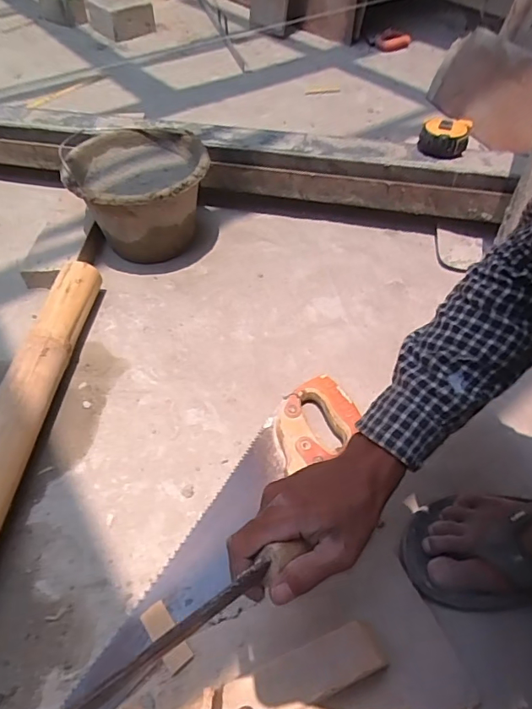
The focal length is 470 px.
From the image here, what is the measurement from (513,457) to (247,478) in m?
0.330

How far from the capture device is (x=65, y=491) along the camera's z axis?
0.574m

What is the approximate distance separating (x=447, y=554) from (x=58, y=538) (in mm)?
428

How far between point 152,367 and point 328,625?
40.7 centimetres

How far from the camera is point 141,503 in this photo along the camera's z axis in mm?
566

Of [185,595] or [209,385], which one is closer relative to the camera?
[185,595]

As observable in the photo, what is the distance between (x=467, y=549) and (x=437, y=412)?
0.203m

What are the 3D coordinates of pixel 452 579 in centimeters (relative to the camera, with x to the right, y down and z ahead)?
(18.7, 22.6, 48.5)

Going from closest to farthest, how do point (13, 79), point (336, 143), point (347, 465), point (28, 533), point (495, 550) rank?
1. point (347, 465)
2. point (495, 550)
3. point (28, 533)
4. point (336, 143)
5. point (13, 79)

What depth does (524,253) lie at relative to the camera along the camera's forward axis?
1.252ft

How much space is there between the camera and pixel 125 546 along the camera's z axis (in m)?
0.532

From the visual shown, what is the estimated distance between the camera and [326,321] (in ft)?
2.484

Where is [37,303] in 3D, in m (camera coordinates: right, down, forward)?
(-0.387, -0.087, 0.785)

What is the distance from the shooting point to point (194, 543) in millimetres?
524

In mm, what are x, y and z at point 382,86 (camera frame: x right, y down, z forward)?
(348, -800, 1399)

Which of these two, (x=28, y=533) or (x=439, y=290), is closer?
(x=28, y=533)

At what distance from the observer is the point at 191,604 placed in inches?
19.13

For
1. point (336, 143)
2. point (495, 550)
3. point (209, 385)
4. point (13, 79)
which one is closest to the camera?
point (495, 550)

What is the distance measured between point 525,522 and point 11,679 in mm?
529

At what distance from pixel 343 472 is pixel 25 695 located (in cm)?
37.5

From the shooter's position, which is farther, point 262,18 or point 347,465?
point 262,18

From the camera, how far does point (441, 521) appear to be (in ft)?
1.725

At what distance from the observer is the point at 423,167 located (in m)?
0.821
